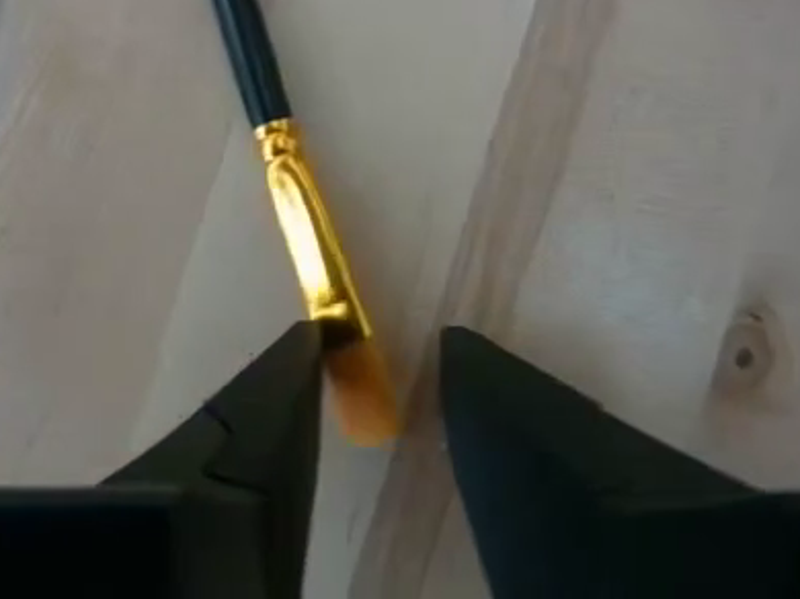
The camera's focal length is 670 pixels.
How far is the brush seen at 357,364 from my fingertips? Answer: Around 0.6cm
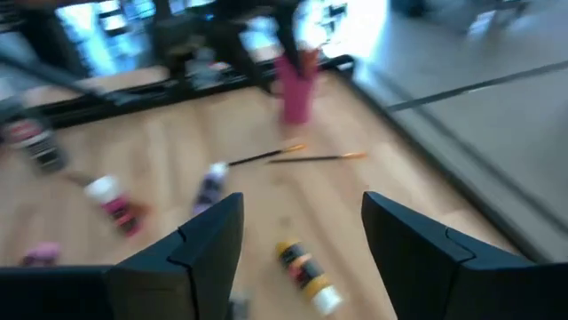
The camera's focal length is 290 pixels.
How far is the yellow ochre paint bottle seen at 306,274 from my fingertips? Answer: Around 26.4cm
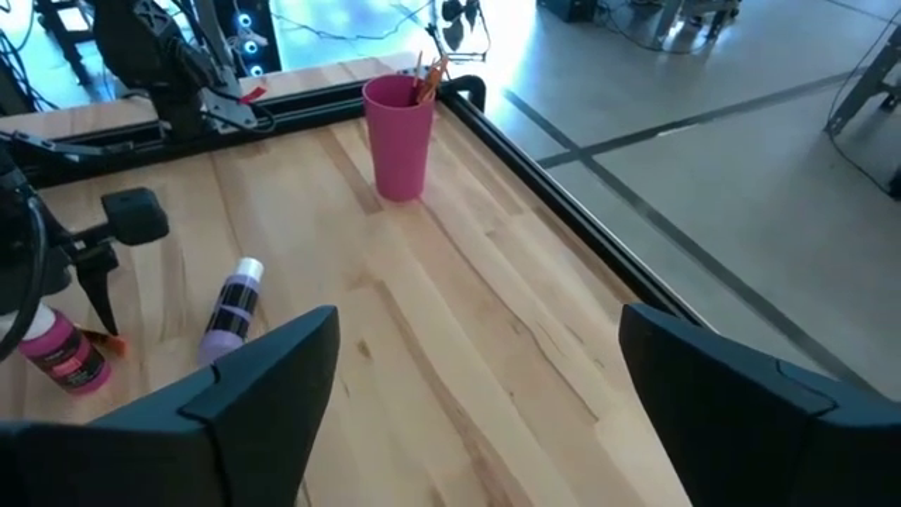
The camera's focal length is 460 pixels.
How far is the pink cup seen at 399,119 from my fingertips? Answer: Around 39.4cm
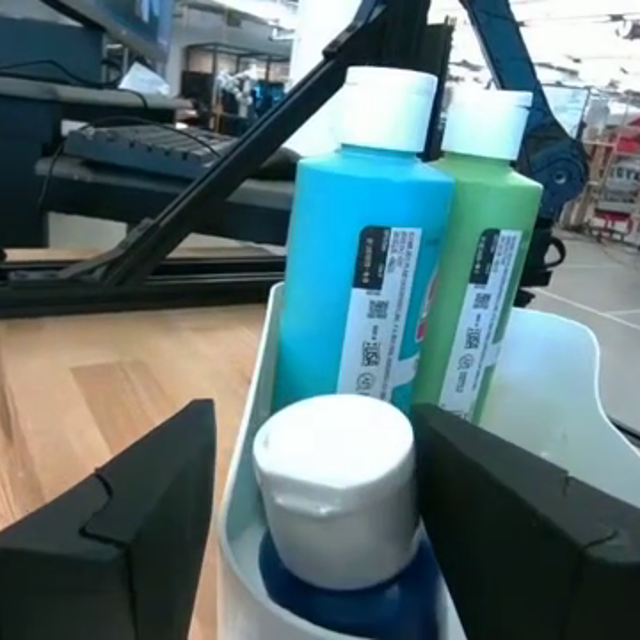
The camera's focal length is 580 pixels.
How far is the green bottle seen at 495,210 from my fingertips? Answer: Around 12.0cm
